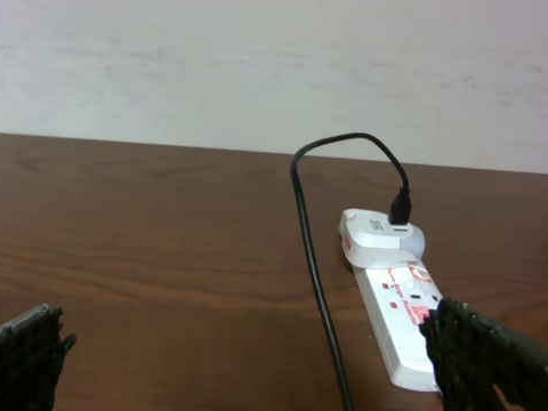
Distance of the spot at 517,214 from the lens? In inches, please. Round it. Somewhere near 20 in.
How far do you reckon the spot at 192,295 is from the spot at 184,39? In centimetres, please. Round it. About 38 cm.
